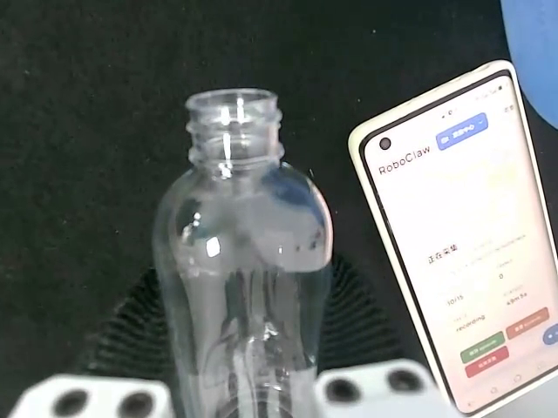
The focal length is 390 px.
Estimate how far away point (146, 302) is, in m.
0.102
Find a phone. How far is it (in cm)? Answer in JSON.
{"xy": [444, 243], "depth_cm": 17.4}
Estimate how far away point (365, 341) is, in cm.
8.9
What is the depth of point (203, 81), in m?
0.146
